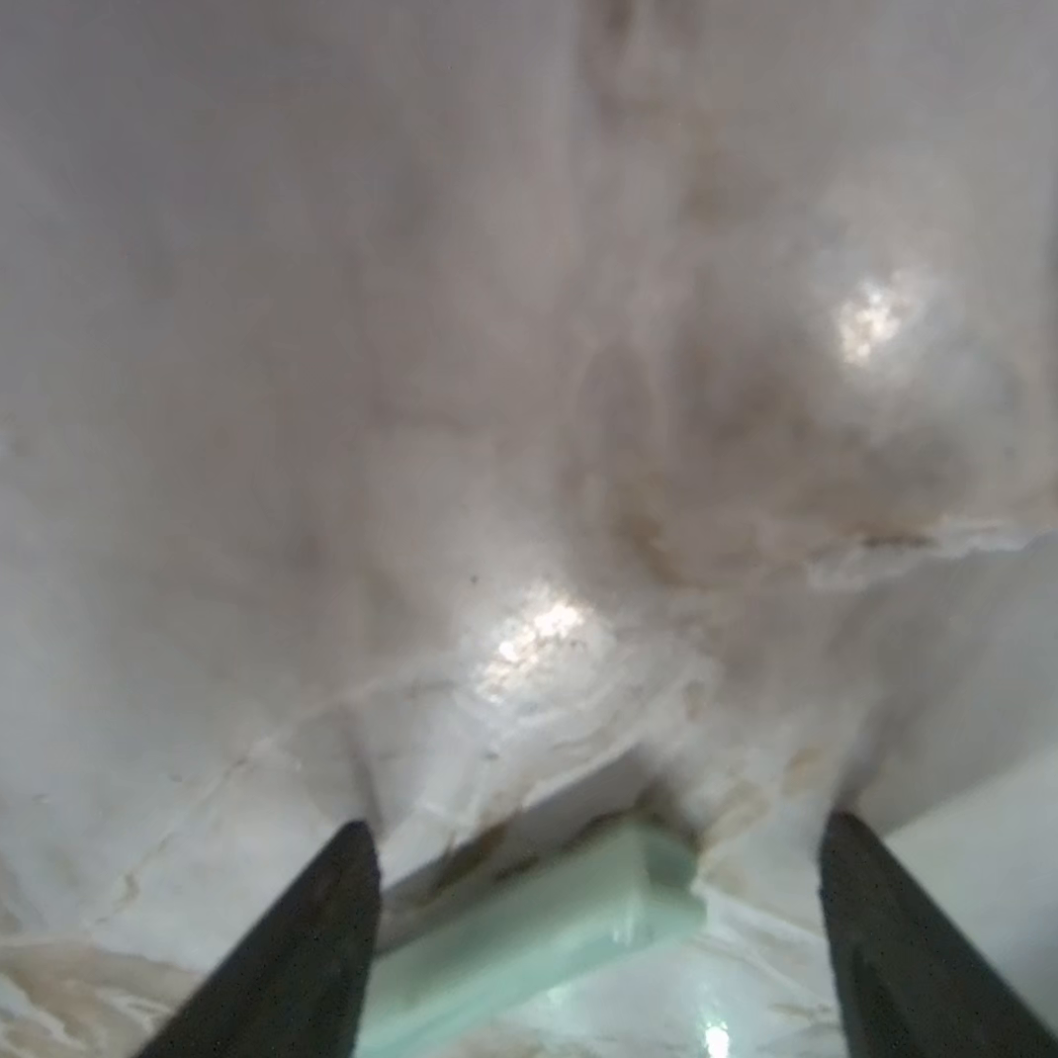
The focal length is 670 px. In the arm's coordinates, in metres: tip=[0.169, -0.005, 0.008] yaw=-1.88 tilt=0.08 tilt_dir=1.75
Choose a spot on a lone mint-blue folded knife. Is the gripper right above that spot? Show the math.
Lone mint-blue folded knife: at (540, 933)
Going straight down, the gripper lands at: (607, 857)
Gap right in the picture ≈ -0.009 m
Gap up in the picture ≈ -0.010 m
Picture right, in the arm's axes = (cos(yaw), sin(yaw)) = (cos(-1.88), sin(-1.88)) = (-0.304, -0.953)
Picture up, in the arm's axes = (-sin(yaw), cos(yaw)) = (0.953, -0.304)
Move = gap right × picture right + gap up × picture up = -0.009 × (-0.304, -0.953) + (-0.010) × (0.953, -0.304) = (-0.007, 0.012) m
Goal = tip + move = (0.169, -0.005) + (-0.007, 0.012) = (0.162, 0.007) m
Length of the move = √((-0.007)² + 0.012²) = 0.014 m
Lined up (within 0.02 m)? 0.014 < 0.02, so yes
